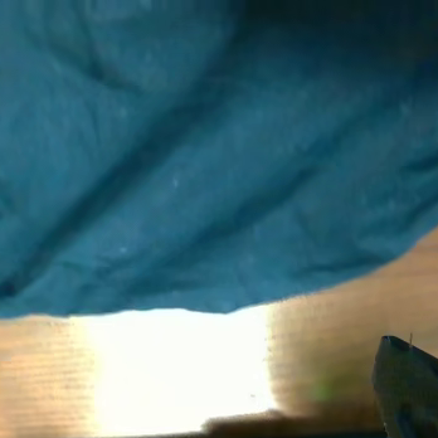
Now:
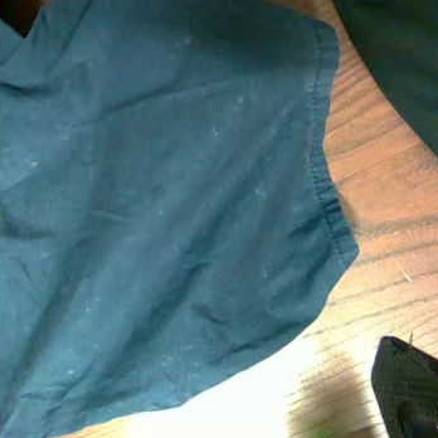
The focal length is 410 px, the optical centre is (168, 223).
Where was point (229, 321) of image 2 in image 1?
[320, 237]
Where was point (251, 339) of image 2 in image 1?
[332, 261]
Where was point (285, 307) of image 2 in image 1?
[376, 239]
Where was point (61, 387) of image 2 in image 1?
[105, 263]
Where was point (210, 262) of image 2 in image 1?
[326, 169]
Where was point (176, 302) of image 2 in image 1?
[277, 201]
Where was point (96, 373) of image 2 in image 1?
[157, 255]
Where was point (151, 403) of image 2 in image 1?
[204, 302]
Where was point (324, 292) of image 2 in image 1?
[420, 233]
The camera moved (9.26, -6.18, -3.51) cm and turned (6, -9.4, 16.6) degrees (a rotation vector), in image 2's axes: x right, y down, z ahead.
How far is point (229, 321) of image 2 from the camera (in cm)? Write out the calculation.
Same point in image 1: (320, 237)
Lens distortion: small
With the camera's turn undone = (320, 237) rotated by (-6, 9.4, -16.6) degrees = (406, 224)
Disparity in x = 406 − 229 = 177 px
Pixels from centre = 406 − 168 = 238 px
Depth = (focal length × move right − pixels from centre × move ahead) ÷ disparity = (410 × 9.26 − 238 × (-3.51)) ÷ 177 = (3796.6 − (-835.38)) ÷ 177 = 4631.98 ÷ 177 = 26.2 cm
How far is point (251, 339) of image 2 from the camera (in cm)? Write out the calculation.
Same point in image 1: (332, 261)
Lens distortion: small
With the camera's turn undone = (332, 261) rotated by (-6, 9.4, -16.6) degrees = (429, 246)
Disparity in x = 429 − 251 = 178 px
Pixels from centre = 429 − 168 = 261 px
Depth = (focal length × move right − pixels from centre × move ahead) ÷ disparity = (410 × 9.26 − 261 × (-3.51)) ÷ 178 = (3796.6 − (-916.11)) ÷ 178 = 4712.71 ÷ 178 = 26.5 cm
